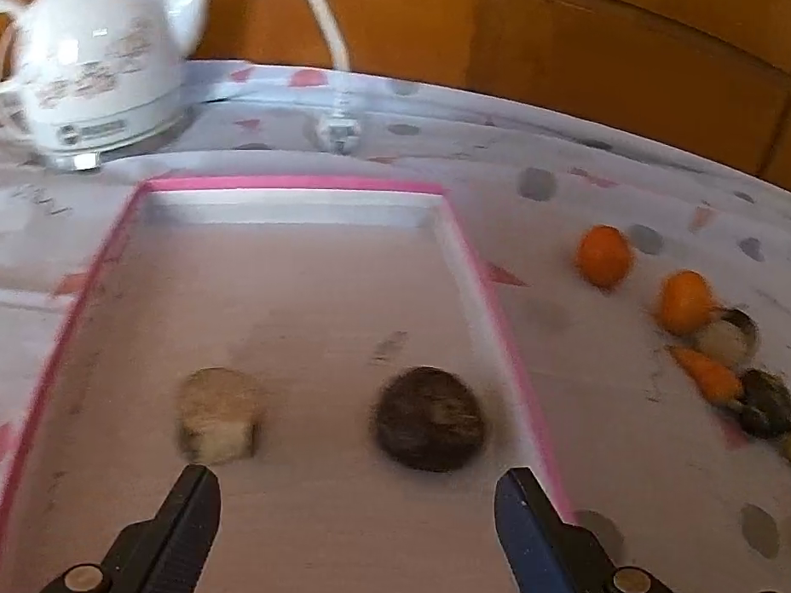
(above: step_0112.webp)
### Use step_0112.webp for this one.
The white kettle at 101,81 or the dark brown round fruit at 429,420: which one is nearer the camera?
The dark brown round fruit.

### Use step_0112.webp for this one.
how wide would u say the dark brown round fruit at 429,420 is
~4.4 centimetres.

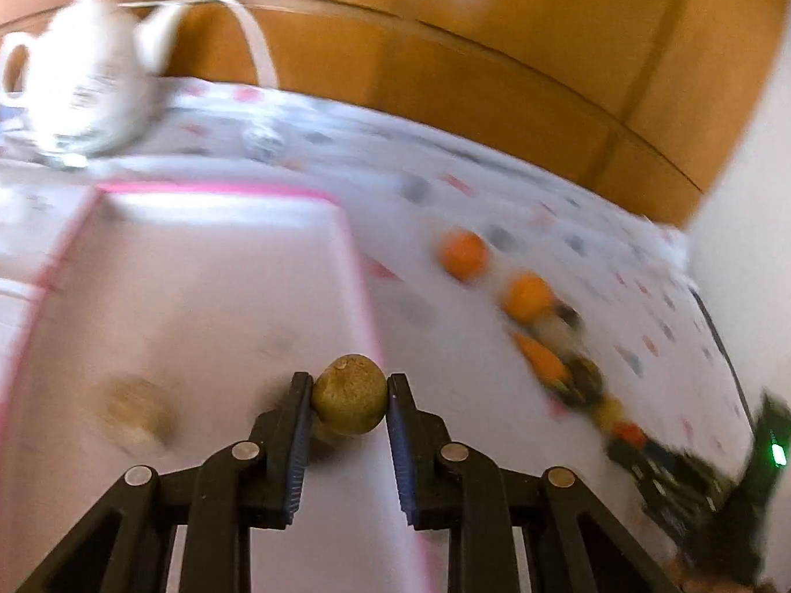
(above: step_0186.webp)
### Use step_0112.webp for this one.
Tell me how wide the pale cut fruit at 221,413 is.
~3.1 centimetres.

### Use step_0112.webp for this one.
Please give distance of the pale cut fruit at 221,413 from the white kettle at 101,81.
~29.4 centimetres.

